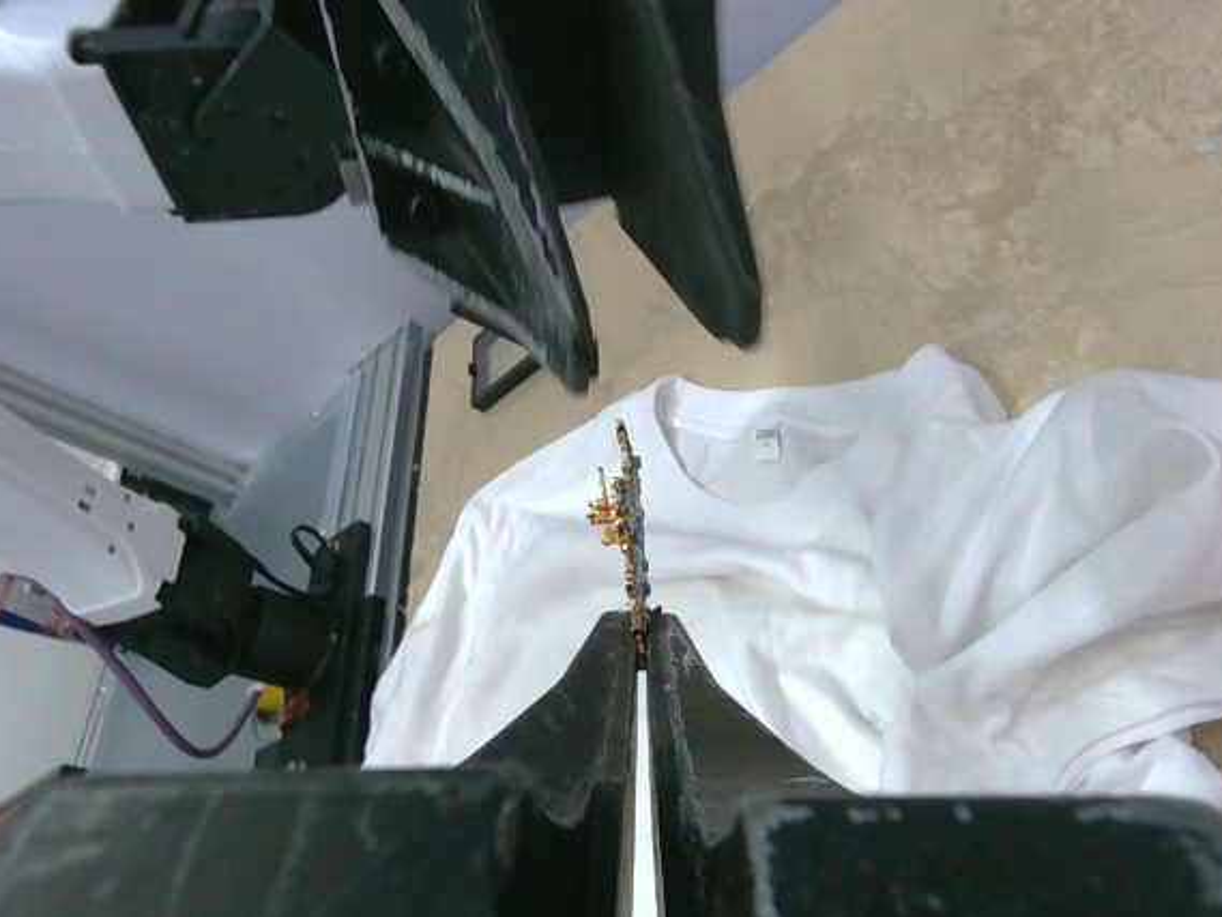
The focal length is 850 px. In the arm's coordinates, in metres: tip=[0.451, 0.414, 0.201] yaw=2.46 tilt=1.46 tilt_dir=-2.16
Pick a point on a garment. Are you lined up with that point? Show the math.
Garment: pixel (958, 595)
Where the gripper would land if it went straight down: (1003, 806)
Error right in the image ≈ 0.012 m (as if seen from straight overhead; perspective puts the point's pixel left of the landing spot)
Error up in the image ≈ 0.055 m
Image right, in the arm's axes = (cos(yaw), sin(yaw)) = (cos(2.46), sin(2.46)) = (-0.777, 0.630)
Image up, in the arm's axes = (-sin(yaw), cos(yaw)) = (-0.630, -0.777)
Move = error right · image right + error up · image up = 0.012 · (-0.777, 0.630) + 0.055 · (-0.630, -0.777) = (-0.044, -0.035) m
New position = tip + move = (0.451, 0.414) + (-0.044, -0.035) = (0.407, 0.379) m
Distance to move = √((-0.044)² + (-0.035)²) = 0.056 m
Lined up (within 0.02 m)? 0.056 ≥ 0.02, so no
